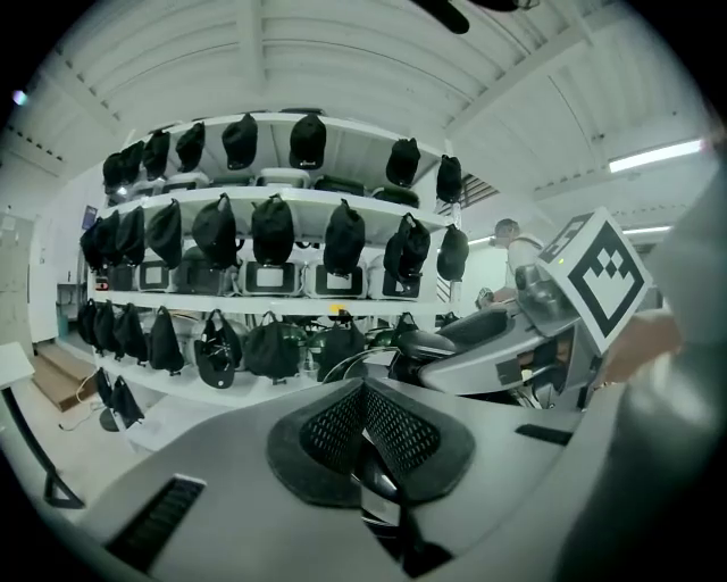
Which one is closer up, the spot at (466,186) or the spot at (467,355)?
spot at (467,355)
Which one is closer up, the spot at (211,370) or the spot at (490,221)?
spot at (211,370)
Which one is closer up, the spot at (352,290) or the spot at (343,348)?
spot at (343,348)
